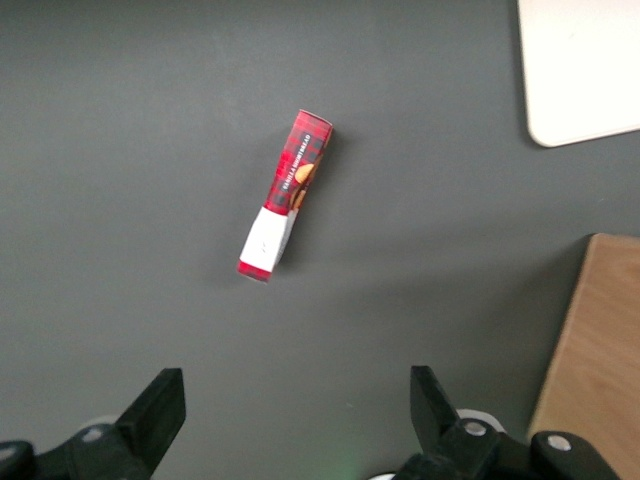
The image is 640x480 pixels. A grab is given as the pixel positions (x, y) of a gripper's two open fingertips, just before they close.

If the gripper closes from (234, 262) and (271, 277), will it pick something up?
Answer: No

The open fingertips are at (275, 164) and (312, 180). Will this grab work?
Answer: Yes

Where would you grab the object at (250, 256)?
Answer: [[262, 189], [301, 206]]

